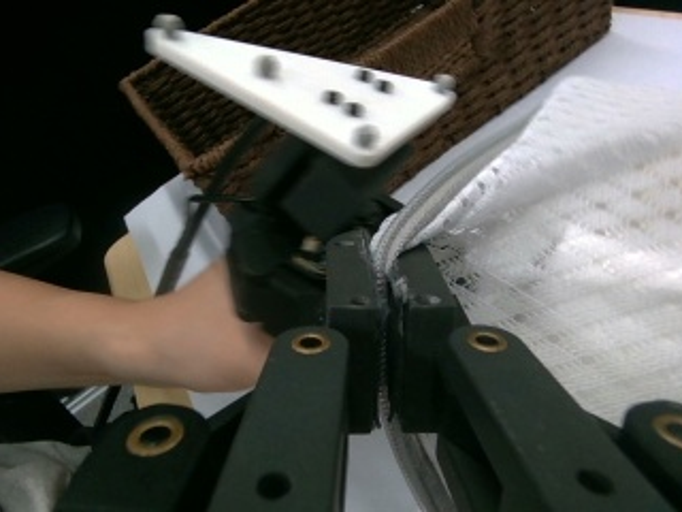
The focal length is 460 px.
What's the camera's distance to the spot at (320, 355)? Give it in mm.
Its depth is about 69 mm.
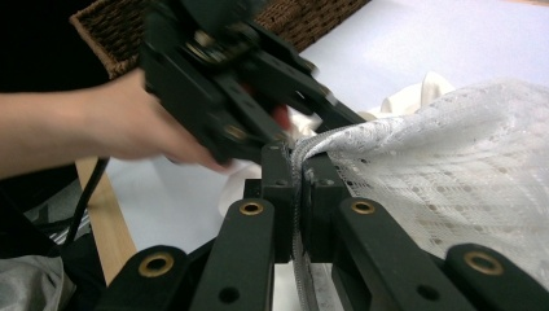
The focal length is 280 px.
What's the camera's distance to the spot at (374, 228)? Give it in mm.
Its depth is about 63 mm.
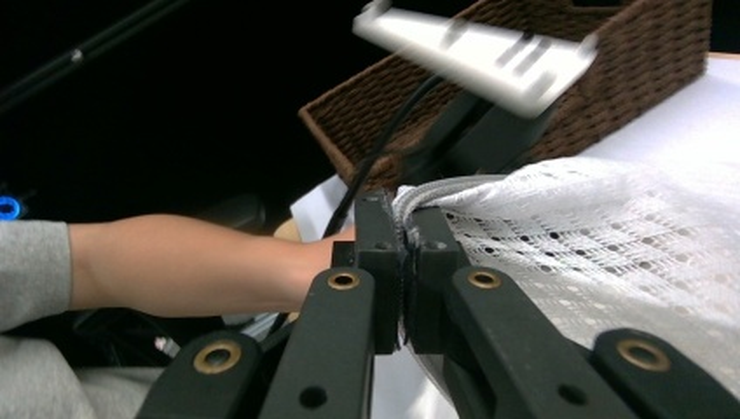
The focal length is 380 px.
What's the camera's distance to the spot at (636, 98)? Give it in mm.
Its depth is about 375 mm.
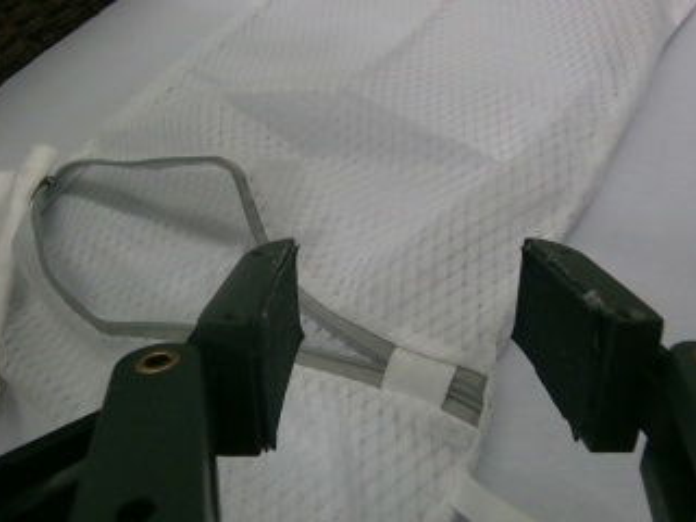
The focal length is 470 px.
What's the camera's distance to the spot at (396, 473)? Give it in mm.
Its depth is about 157 mm.
